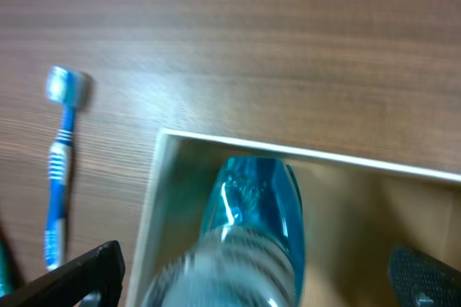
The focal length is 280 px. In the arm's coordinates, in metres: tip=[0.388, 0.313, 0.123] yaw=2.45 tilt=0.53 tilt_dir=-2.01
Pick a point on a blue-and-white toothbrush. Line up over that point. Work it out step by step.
Blue-and-white toothbrush: pixel (66, 81)
Where the gripper would land: (286, 209)
Gap right in the picture ≈ -0.195 m
Gap up in the picture ≈ 0.109 m
Picture right, in the arm's axes = (cos(yaw), sin(yaw)) = (cos(2.45), sin(2.45)) = (-0.770, 0.638)
Picture up, in the arm's axes = (-sin(yaw), cos(yaw)) = (-0.638, -0.770)
Move = gap right × picture right + gap up × picture up = -0.195 × (-0.770, 0.638) + 0.109 × (-0.638, -0.770) = (0.081, -0.208) m
Goal = tip + move = (0.388, 0.313) + (0.081, -0.208) = (0.469, 0.105) m
Length of the move = √(0.081² + (-0.208)²) = 0.223 m
Lined up to begin with (within 0.02 m)? 0.223 ≥ 0.02, so no
